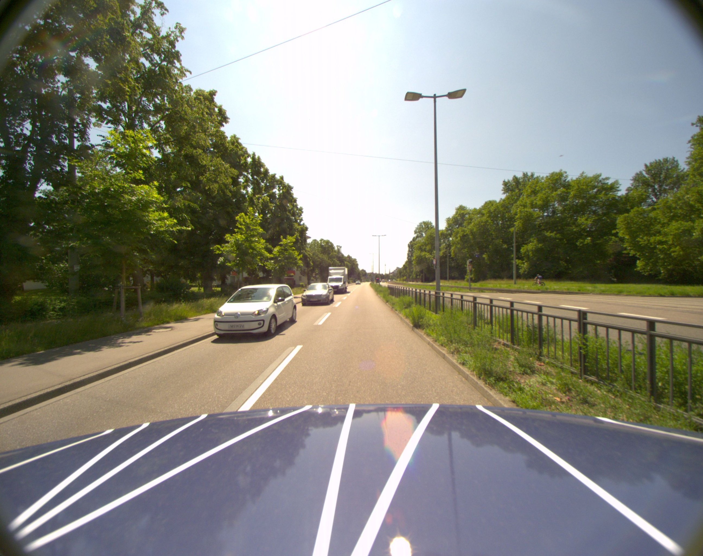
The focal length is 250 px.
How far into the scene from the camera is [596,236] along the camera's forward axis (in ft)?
146

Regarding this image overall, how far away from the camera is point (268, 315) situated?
22.9 feet

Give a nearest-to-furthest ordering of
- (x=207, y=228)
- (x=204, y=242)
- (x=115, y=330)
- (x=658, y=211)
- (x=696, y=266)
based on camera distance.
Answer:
(x=115, y=330)
(x=207, y=228)
(x=204, y=242)
(x=696, y=266)
(x=658, y=211)

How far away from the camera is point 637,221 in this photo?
110ft

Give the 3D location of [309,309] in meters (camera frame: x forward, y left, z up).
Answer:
(14.21, 2.48, -1.68)

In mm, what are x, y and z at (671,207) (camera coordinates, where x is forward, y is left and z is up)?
(31311, -40401, 9245)

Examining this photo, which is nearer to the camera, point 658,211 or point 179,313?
point 179,313

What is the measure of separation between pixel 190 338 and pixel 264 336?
7.58 feet

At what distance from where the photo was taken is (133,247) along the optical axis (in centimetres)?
759

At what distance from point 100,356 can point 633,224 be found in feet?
173

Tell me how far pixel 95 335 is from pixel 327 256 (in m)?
51.1

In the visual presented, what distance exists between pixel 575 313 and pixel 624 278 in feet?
168

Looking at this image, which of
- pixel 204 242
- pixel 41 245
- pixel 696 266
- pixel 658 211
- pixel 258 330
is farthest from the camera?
pixel 658 211

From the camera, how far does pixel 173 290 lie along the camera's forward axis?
49.5 ft

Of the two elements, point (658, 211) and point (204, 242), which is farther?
point (658, 211)

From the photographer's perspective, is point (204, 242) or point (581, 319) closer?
point (581, 319)

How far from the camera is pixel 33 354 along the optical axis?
5343mm

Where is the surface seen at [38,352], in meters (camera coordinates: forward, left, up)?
(5.45, 6.94, -1.58)

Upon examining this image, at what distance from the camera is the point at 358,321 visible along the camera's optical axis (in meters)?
9.91

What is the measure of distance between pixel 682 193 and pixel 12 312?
62646 millimetres

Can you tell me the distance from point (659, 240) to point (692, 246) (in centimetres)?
263

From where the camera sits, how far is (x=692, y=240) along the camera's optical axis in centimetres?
2858

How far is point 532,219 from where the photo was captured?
52.5 metres
